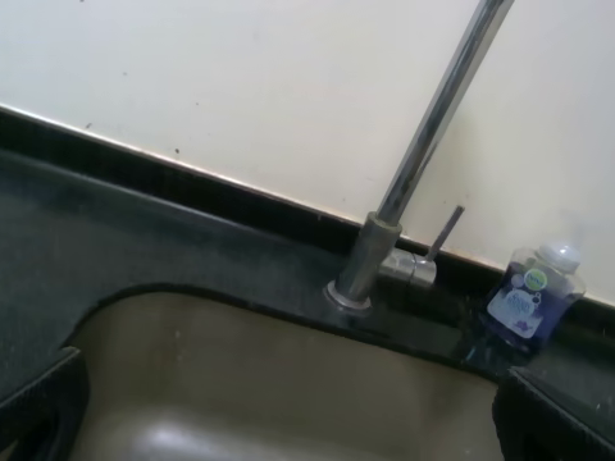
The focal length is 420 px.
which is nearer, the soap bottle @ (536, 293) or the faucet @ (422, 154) The faucet
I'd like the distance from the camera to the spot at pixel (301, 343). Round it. 39 centimetres
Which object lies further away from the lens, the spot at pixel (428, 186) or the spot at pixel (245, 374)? The spot at pixel (428, 186)
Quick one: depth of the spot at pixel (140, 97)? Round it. 43 centimetres
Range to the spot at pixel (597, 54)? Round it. 44 centimetres
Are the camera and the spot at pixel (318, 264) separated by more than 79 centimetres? No
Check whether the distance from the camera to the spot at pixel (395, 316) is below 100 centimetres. Yes
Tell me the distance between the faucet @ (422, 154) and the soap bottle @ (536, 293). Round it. 21 centimetres
